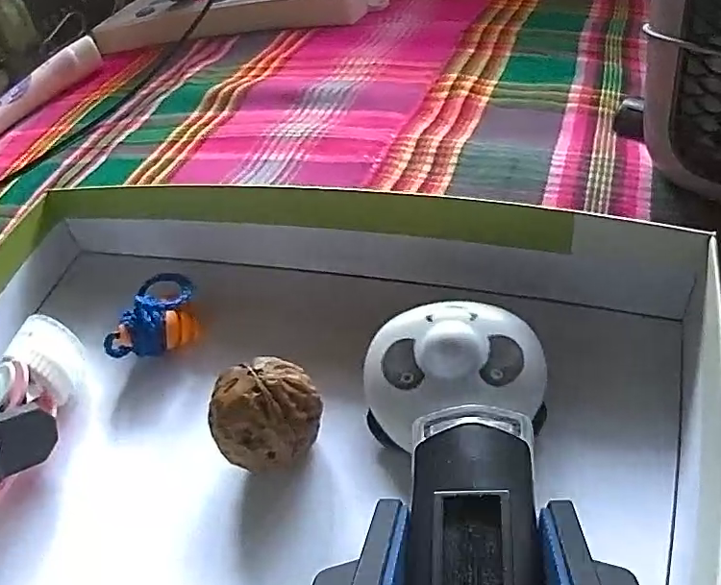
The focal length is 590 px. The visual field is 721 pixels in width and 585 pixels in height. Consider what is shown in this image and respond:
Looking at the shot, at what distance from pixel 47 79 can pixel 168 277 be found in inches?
12.82

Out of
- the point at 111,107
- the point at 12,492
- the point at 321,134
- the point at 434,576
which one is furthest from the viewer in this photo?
the point at 111,107

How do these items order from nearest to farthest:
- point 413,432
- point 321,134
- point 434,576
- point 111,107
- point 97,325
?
point 434,576
point 413,432
point 97,325
point 321,134
point 111,107

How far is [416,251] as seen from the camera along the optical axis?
173 mm

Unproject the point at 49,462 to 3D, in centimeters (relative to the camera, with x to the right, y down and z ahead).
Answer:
(-10.4, 5.0, 16.8)

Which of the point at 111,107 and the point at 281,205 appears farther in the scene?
the point at 111,107

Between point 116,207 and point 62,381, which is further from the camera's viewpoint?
point 116,207

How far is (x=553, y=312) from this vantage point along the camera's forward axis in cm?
16.5

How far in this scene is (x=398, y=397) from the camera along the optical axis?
14.1 cm

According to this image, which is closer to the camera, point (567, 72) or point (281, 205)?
point (281, 205)

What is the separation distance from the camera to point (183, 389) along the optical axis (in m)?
0.176

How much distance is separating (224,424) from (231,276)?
0.081 m

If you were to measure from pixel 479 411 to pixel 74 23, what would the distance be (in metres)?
0.614

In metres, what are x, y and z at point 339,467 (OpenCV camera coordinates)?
(-0.006, 0.044, 0.147)

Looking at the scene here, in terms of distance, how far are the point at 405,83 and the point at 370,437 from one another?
0.661 feet

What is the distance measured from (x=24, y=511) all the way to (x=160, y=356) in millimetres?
69

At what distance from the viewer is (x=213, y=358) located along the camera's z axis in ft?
0.595

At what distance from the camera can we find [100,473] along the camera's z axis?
16.1 cm

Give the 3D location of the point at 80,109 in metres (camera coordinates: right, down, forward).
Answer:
(-0.203, -0.133, 0.375)

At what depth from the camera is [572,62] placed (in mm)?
283

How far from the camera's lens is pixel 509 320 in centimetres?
14.2

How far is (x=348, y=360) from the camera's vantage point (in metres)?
0.169

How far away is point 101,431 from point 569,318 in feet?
0.485
